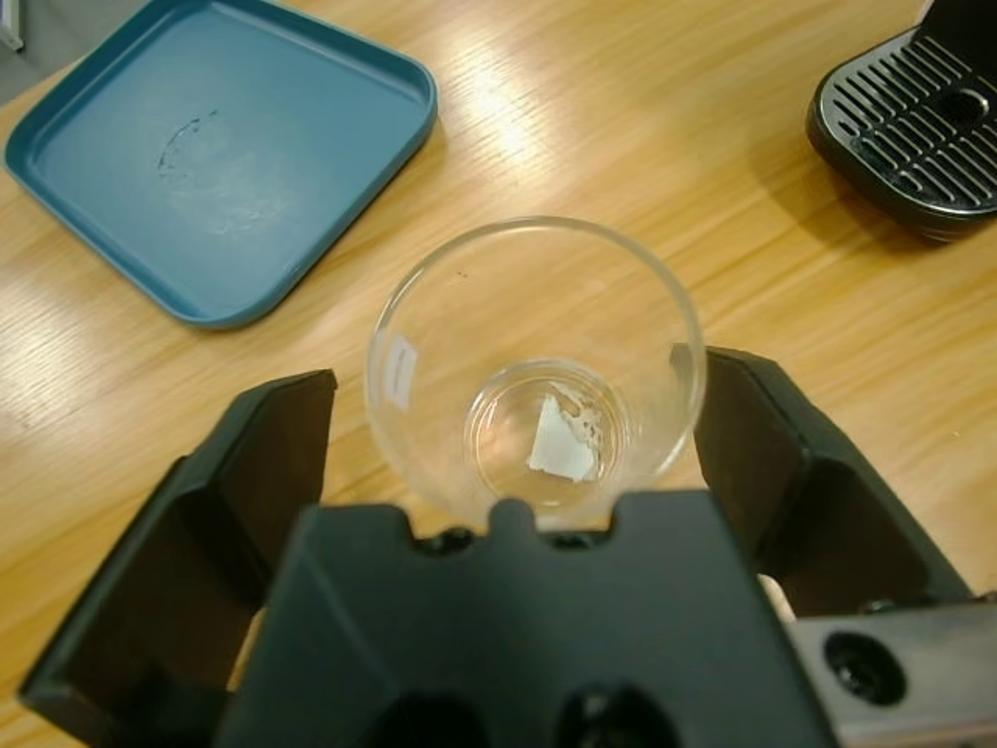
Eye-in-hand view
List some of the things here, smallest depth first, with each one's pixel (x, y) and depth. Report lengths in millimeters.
black coffee machine: [910, 120], 170 mm
blue tray: [212, 151], 246 mm

